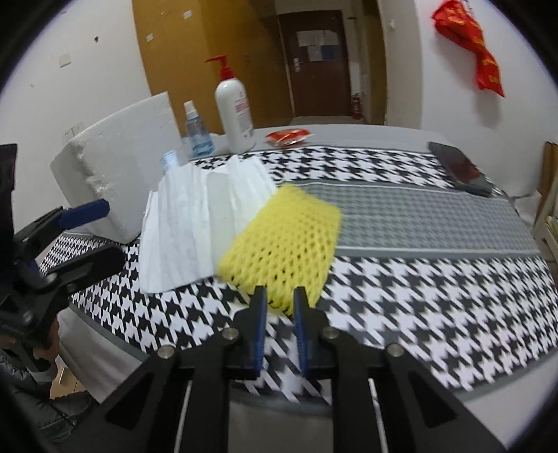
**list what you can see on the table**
A yellow cloth, white cloth, a white bottle with a red top, a clear bottle, a small red item, a flat dark object and a big white boxy object.

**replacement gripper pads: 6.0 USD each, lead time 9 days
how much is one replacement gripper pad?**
One replacement gripper pad costs 6.0 USD.

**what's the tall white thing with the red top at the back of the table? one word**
Bottle

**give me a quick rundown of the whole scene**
A table with a black-and-white patterned cover has a yellow cloth and some white cloth lying on it, with bottles and a few small items toward the back. Black gripper parts show at the bottom and left edges. Behind the table there's a brown door and a pale wall with something red hanging on it.

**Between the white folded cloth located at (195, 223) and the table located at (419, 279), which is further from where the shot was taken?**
white folded cloth

